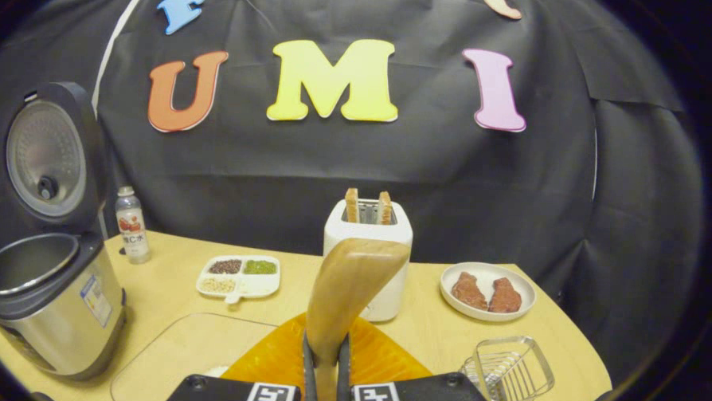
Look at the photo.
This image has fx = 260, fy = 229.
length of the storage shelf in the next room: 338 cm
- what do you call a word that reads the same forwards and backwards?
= it's called a palindrome.
- Depth of the table at (174,296) from the viewer? Report lengths in centimeters.
= 34.0
- Can you tell how far the toaster at (393,296) is from the camera? Report lengths in centimeters.
= 35.2
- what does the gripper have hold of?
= something with a wooden handle
- how much deeper in the frame is the spot at (141,318) than the point at (353,281)
Report lengths in centimeters.
= 17.6
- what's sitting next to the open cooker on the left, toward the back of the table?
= a spray can or bottle with a label is standing next to the cooker.
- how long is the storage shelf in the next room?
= 338 cm
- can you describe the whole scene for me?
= a light wooden table is set up with kitchen stuff like an open cooker, a toaster with bread in it, a divided dish and a plate of what looks like meat. behind it hangs a black cloth with big colorful letters on it. a gripper at the bottom is holding something with a wooden handle.
